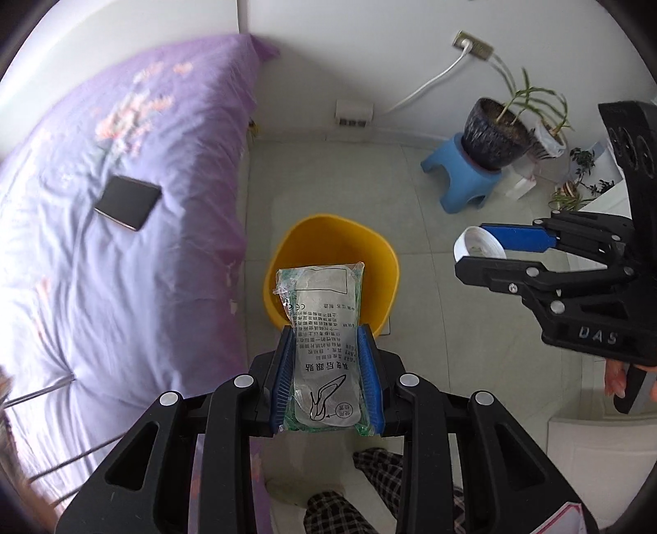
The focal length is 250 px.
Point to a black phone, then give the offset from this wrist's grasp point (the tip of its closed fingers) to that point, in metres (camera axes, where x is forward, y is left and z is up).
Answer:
(127, 203), offset (0.166, 0.315, 0.142)

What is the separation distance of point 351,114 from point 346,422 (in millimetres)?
988

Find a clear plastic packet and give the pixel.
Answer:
(322, 328)

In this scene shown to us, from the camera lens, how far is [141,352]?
0.794ft

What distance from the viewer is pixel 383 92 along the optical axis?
744 mm

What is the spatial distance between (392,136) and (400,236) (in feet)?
1.557

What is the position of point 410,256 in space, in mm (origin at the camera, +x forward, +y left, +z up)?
(854, -294, 52)

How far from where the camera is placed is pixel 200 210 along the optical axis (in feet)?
1.049

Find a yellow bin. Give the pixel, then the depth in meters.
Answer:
[371,254], 0.494 meters

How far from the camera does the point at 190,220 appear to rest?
30.3 cm

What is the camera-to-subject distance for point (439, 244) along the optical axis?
882 mm

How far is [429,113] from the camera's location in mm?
835

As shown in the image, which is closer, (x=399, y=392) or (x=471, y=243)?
(x=399, y=392)

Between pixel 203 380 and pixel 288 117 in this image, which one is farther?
pixel 288 117

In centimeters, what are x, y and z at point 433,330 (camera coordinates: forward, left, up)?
(78.3, -36.0, -20.1)

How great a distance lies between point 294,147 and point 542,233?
99.5cm

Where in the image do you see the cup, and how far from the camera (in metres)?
(478, 248), 0.151 metres

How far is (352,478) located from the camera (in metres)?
0.611

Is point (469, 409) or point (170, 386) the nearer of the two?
point (469, 409)

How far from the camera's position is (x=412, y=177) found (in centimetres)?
96.4

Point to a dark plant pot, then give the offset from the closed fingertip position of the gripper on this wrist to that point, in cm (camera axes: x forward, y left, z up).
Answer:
(494, 135), offset (44.1, -51.9, 45.3)

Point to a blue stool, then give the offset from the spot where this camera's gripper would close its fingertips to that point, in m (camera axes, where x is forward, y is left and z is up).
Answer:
[464, 180], offset (0.657, -0.505, 0.365)

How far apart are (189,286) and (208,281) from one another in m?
0.035
